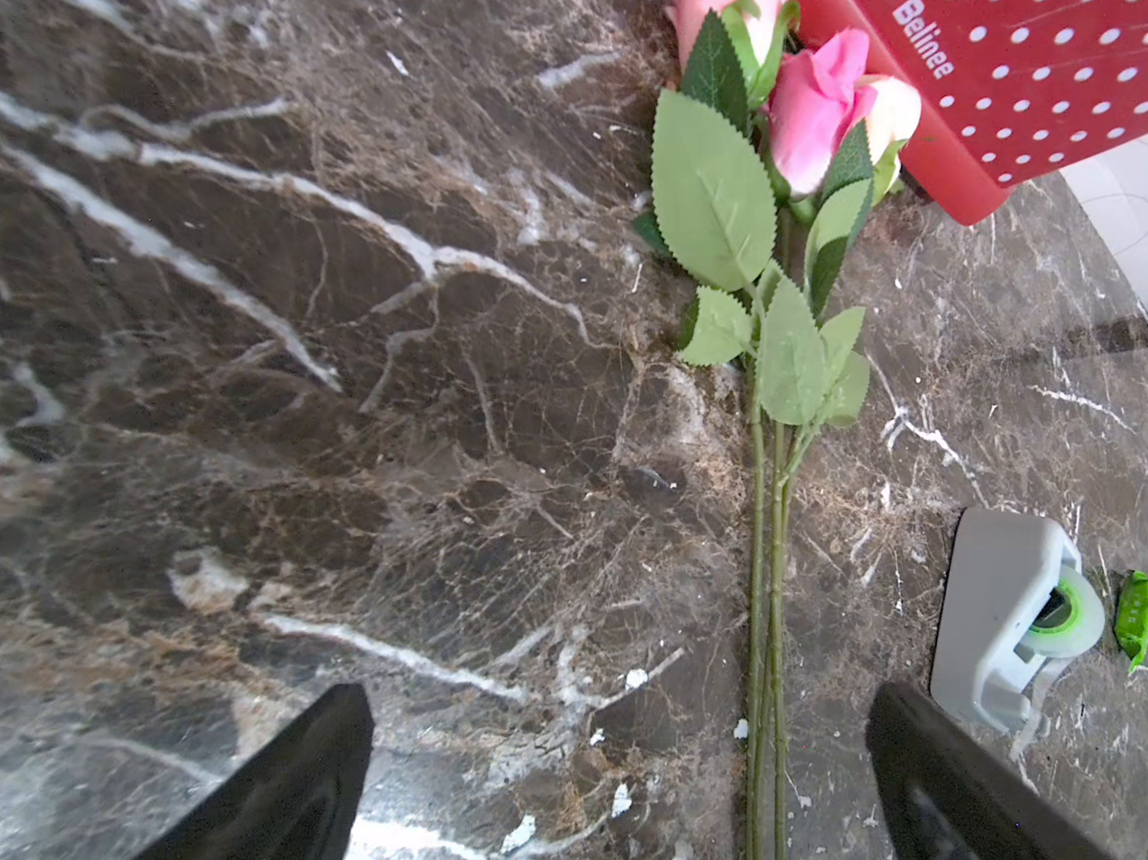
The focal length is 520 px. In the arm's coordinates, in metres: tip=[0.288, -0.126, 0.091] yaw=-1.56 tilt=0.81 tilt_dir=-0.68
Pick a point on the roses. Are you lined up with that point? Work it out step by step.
Roses: pixel (817, 112)
Going straight down, the gripper lands at: (471, 620)
Error right in the image ≈ 0.123 m
Error up in the image ≈ 0.184 m
Image right, in the arm's axes = (cos(yaw), sin(yaw)) = (cos(-1.56), sin(-1.56)) = (0.011, -1.000)
Image up, in the arm's axes = (-sin(yaw), cos(yaw)) = (1.000, 0.011)
Move = error right · image right + error up · image up = 0.123 · (0.011, -1.000) + 0.184 · (1.000, 0.011) = (0.185, -0.121) m
Target = tip + move = (0.288, -0.126) + (0.185, -0.121) = (0.473, -0.247) m
Length of the move = √(0.185² + (-0.121)²) = 0.221 m
Lined up (within 0.02 m)? 0.221 ≥ 0.02, so no
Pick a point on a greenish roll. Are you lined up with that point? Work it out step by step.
Greenish roll: pixel (1079, 630)
Going straight down, the gripper lands at: (471, 620)
Error right in the image ≈ 0.323 m
Error up in the image ≈ -0.034 m
Image right, in the arm's axes = (cos(yaw), sin(yaw)) = (cos(-1.56), sin(-1.56)) = (0.011, -1.000)
Image up, in the arm's axes = (-sin(yaw), cos(yaw)) = (1.000, 0.011)
Move = error right · image right + error up · image up = 0.323 · (0.011, -1.000) + (-0.034) · (1.000, 0.011) = (-0.030, -0.323) m
Target = tip + move = (0.288, -0.126) + (-0.030, -0.323) = (0.258, -0.449) m
Length of the move = √((-0.030)² + (-0.323)²) = 0.324 m
Lined up (within 0.02 m)? 0.324 ≥ 0.02, so no
